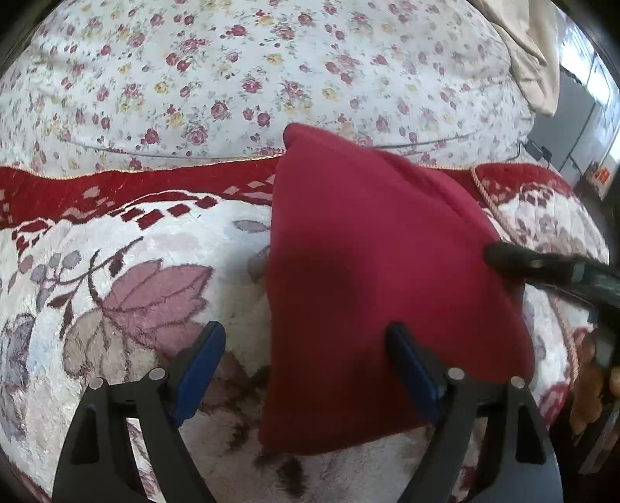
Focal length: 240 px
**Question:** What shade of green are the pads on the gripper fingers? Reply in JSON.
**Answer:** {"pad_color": "blue", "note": "the pads are blue, not green"}

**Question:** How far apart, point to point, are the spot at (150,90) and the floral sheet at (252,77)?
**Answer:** 15.9cm

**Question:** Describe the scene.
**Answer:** A dark red piece of cloth hangs in front of a surface covered with floral fabrics, apparently held by a black tool at the right. Two black gripper fingers with blue pads reach in from the bottom. A hand is partly visible at the right edge.

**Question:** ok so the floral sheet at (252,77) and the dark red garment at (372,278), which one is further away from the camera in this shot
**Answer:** the floral sheet

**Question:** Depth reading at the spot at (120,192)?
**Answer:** 23.7cm

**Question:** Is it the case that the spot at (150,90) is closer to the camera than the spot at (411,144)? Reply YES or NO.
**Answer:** YES

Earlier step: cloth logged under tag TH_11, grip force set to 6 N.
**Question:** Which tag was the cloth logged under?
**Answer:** The cloth was logged under tag TH_11.

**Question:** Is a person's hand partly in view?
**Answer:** Yes, at the right edge.

